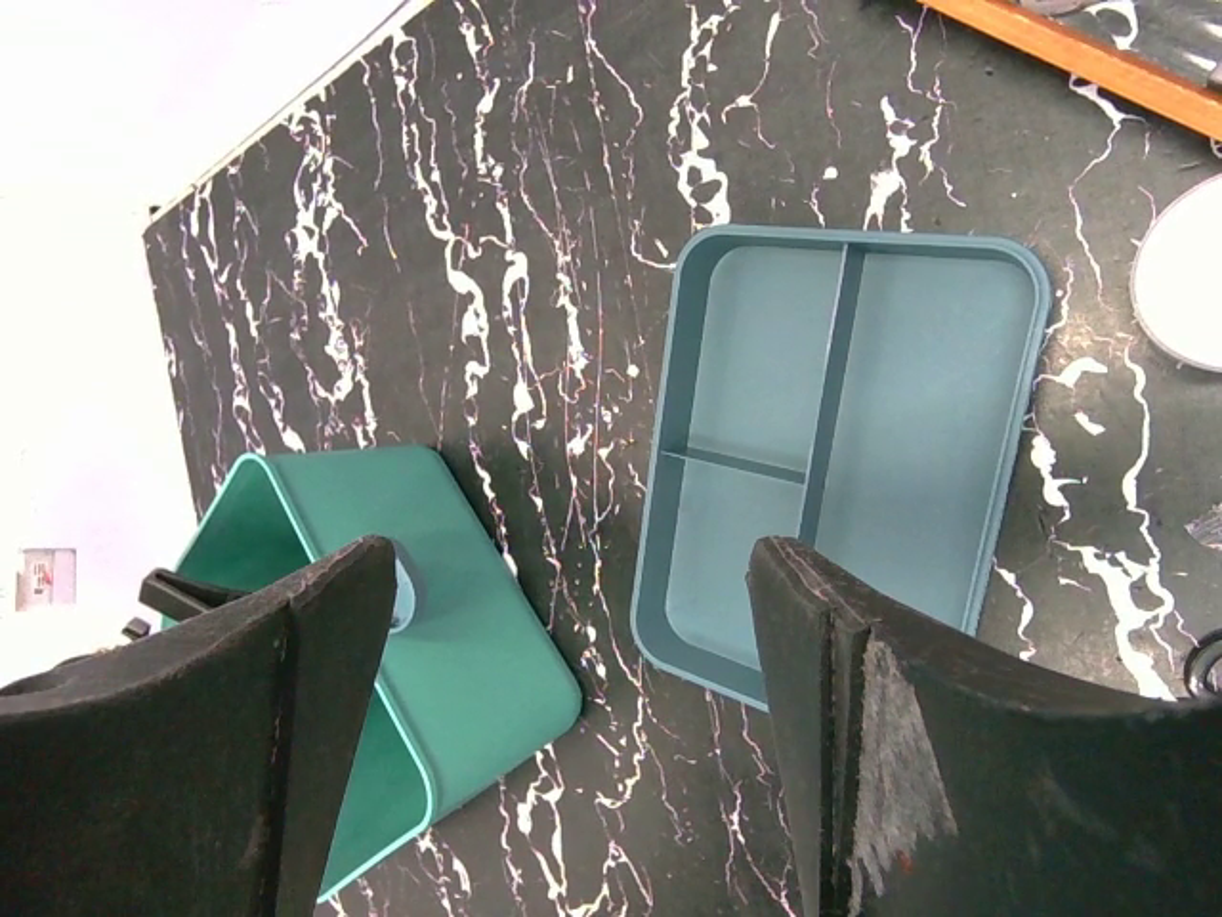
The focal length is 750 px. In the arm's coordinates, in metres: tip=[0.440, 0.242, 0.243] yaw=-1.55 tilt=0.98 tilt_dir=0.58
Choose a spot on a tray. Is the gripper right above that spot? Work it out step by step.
Tray: pixel (927, 423)
Going straight down, the gripper lands at: (897, 465)
Offset right in the image ≈ 0.011 m
Offset up in the image ≈ 0.019 m
Image right, in the arm's axes = (cos(yaw), sin(yaw)) = (cos(-1.55), sin(-1.55)) = (0.021, -1.000)
Image up, in the arm's axes = (-sin(yaw), cos(yaw)) = (1.000, 0.021)
Move = offset right * image right + offset up * image up = 0.011 * (0.021, -1.000) + 0.019 * (1.000, 0.021) = (0.019, -0.011) m
Target = tip + move = (0.440, 0.242) + (0.019, -0.011) = (0.459, 0.231) m
Length of the move = sqrt(0.019^2 + (-0.011)^2) = 0.022 m
Lined up (within 0.02 m)? 0.022 >= 0.02, so no
